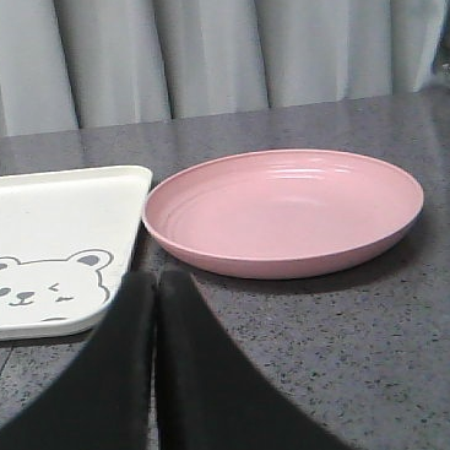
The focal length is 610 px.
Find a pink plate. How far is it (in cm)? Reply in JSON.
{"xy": [282, 213], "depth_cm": 46.5}
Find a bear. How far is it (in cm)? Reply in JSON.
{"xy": [12, 291], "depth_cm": 41.1}
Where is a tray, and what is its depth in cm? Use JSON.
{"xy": [9, 256], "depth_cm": 46.3}
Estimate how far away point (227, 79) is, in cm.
79.2
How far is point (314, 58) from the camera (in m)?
0.782
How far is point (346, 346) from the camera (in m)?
0.318
